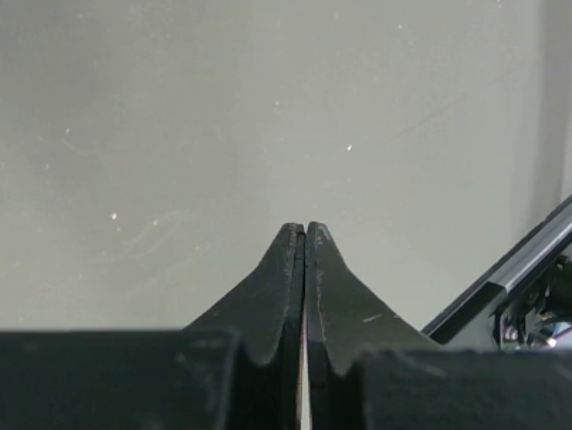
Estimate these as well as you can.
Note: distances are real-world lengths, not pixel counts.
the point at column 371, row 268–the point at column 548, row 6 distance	262 mm
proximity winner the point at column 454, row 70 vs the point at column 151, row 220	the point at column 151, row 220
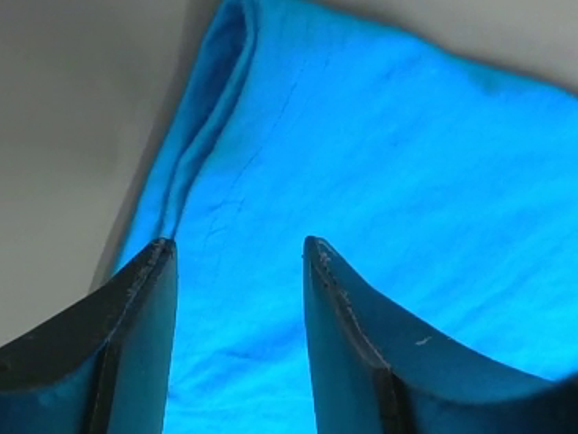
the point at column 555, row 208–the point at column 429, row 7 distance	97 mm
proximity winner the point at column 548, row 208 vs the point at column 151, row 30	the point at column 151, row 30
